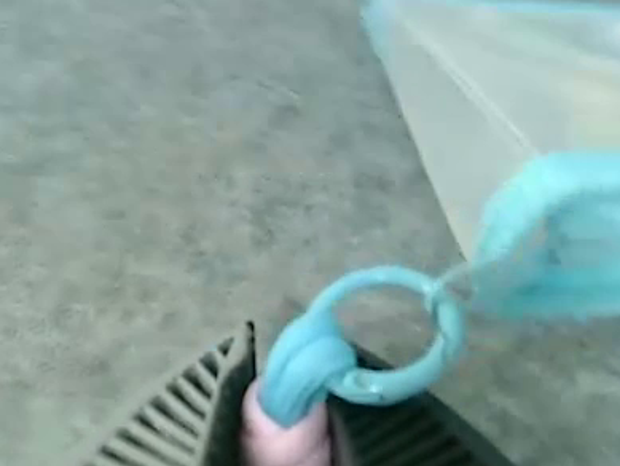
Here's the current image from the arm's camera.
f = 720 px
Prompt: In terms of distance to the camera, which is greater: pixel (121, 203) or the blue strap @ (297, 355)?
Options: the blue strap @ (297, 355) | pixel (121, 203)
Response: pixel (121, 203)

